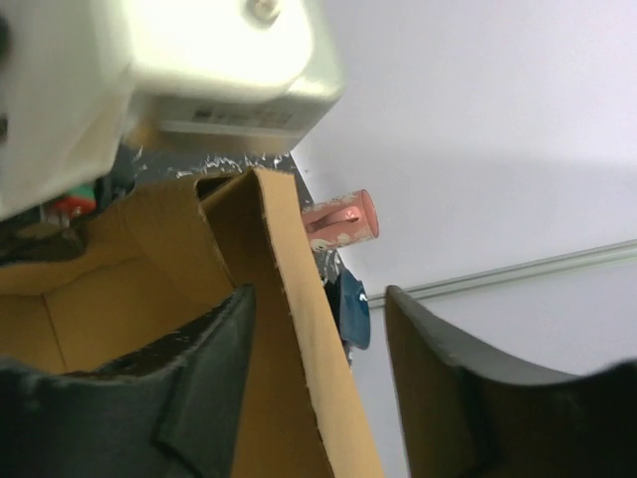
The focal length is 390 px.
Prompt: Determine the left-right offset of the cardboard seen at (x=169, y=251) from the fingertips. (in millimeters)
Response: I'd say 58 mm to the left.

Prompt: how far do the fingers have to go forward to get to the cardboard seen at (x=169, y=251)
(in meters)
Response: Still 0.014 m.

